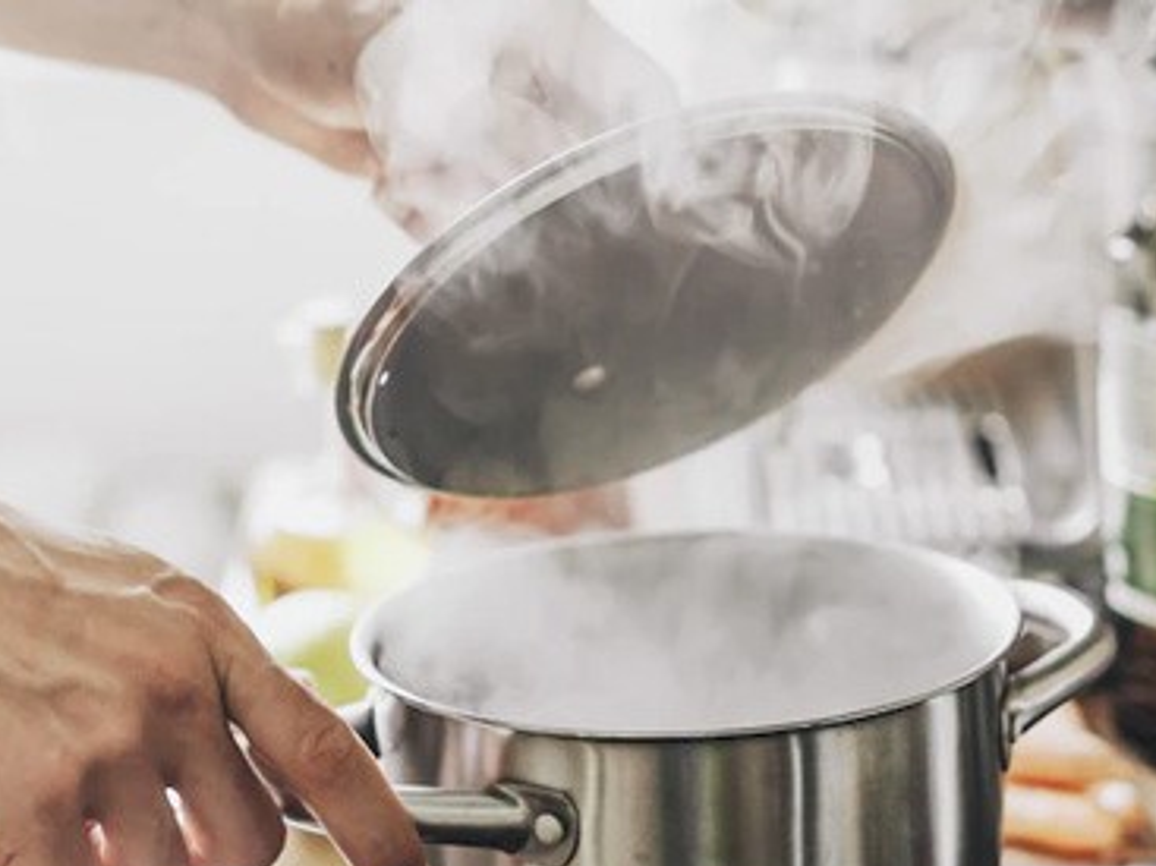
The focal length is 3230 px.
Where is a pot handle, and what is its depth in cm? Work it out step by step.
Position in the image: (470, 810)
Opposite edges: (285, 798), (574, 839)
Size in the image = sqrt((574 - 285)^2 + (839 - 798)^2) = 292 px
Physical size ≈ 8.2 cm
Distance = focal length * physical size / size in the image = 3230 * 8.2 / 292 = 90.7 cm
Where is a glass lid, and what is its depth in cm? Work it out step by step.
Position in the image: (640, 297)
Opposite edges: (344, 429), (943, 159)
Size in the image = sqrt((943 - 344)^2 + (429 - 159)^2) = 657 px
Physical size ≈ 21.1 cm
Distance = focal length * physical size / size in the image = 3230 * 21.1 / 657 = 103.7 cm
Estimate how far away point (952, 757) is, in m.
0.919
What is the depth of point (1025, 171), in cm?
126.6
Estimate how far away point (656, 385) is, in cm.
106.9
